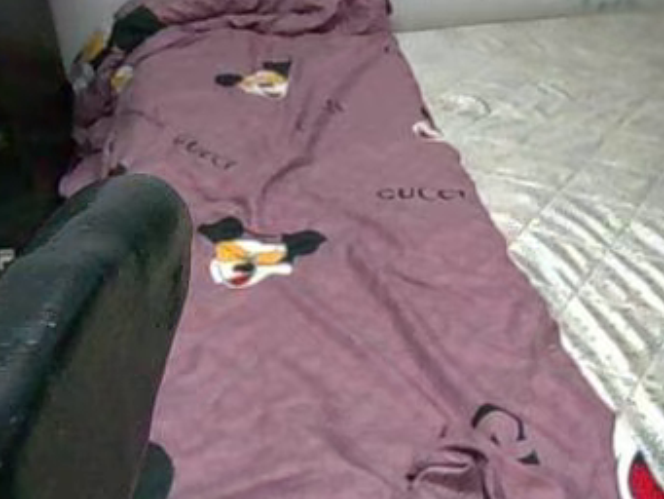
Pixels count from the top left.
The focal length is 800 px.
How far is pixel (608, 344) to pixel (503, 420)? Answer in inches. 6.4
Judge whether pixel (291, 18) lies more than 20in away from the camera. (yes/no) Yes
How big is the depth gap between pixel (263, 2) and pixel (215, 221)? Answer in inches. 17.9
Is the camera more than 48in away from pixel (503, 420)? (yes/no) No
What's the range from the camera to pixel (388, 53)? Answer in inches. 49.6
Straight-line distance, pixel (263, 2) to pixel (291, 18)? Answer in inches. 2.1
